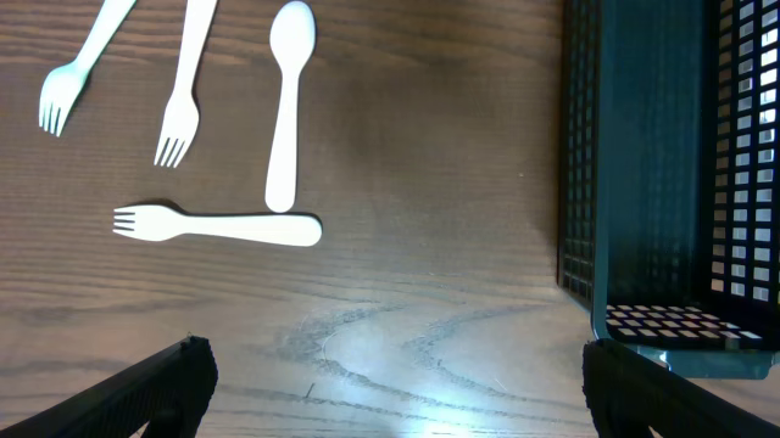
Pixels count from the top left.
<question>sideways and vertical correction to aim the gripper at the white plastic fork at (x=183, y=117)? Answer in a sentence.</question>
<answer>Shift it 6.2 inches left and 0.4 inches up.</answer>
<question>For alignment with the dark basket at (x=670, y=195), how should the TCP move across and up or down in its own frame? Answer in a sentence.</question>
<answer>Shift 8.3 inches right and 1.6 inches down.</answer>
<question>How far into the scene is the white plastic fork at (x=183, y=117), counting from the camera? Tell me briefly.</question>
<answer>Depth: 11.8 inches.</answer>
